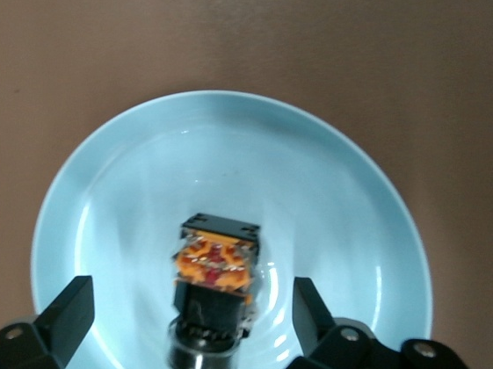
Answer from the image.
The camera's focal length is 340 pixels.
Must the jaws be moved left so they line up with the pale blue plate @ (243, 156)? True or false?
False.
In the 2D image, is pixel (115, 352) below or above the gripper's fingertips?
Below.
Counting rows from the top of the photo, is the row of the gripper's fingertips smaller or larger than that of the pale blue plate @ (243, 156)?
Larger.
